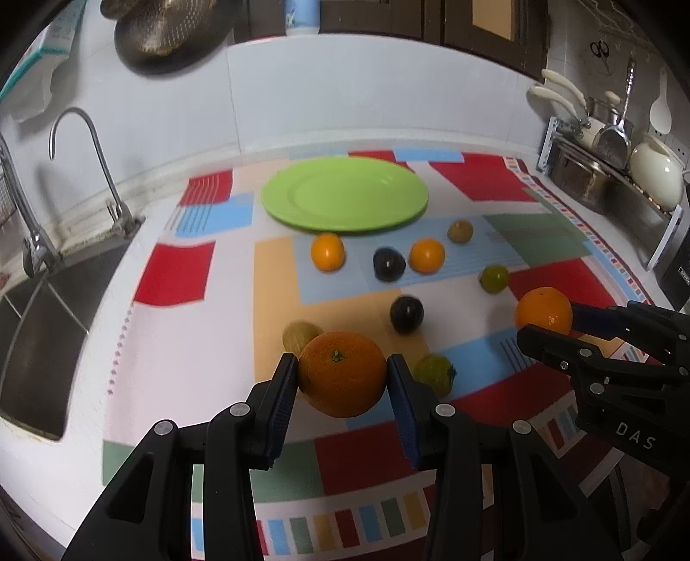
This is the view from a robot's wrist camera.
Q: At what distance from the camera does pixel <370, 267> appear in centimetres? Number only.
A: 24.5
Q: Depth of pixel <426, 426> from the viewer in centimetres? Number only.
A: 6.8
Q: pixel <525, 147> further from lens than pixel <406, 329>
Write 1 for yes and 0 for no.
A: 1
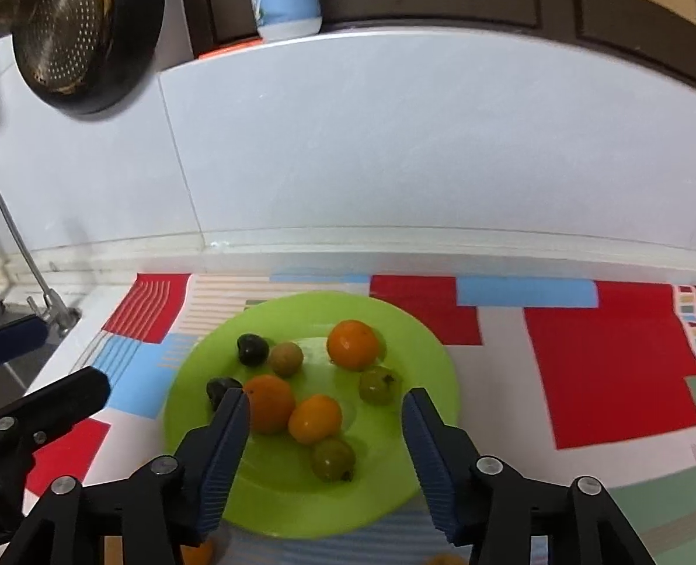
Q: At what distance from the camera does pixel <237, 123> appear in centimetres? Number only.
A: 29.7
Q: Depth of pixel <84, 515> from the viewer in centimetres? Number only.
A: 5.0
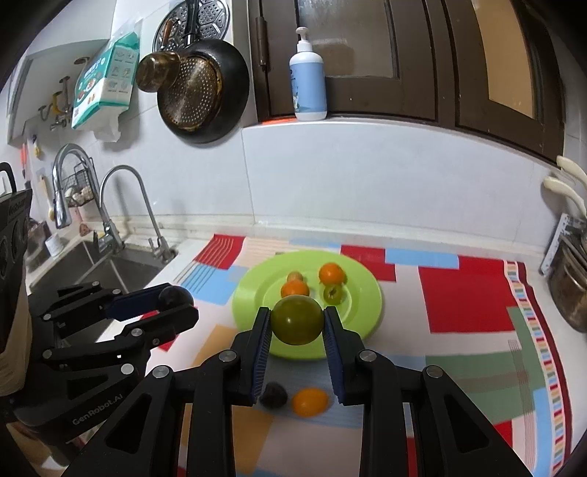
Q: At what distance from the camera does pixel <445, 271> appear in centimetres? Number only.
A: 35.3
Q: Depth of pixel <448, 313> from the viewer in centimetres? Number only.
A: 28.1
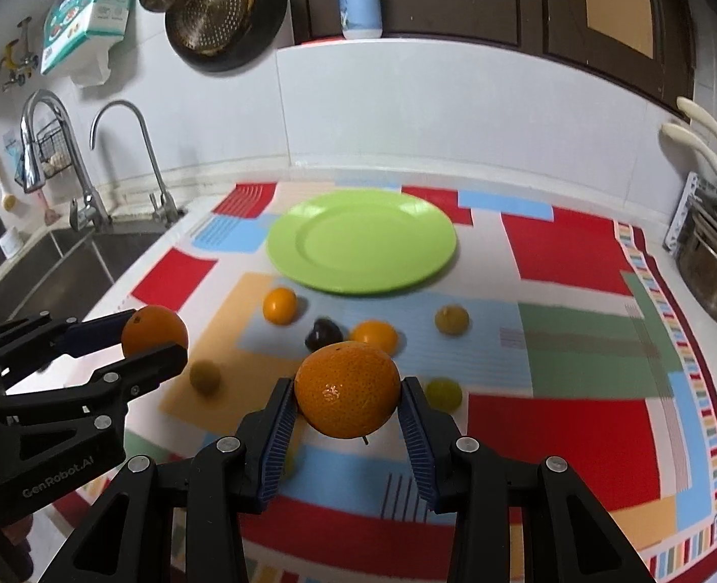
Q: At what distance from the camera does pixel <272, 543> appear in centimetres? Number only.
A: 13.7
Q: Depth of pixel <370, 90> from the viewer in centimetres? Number only.
A: 38.2
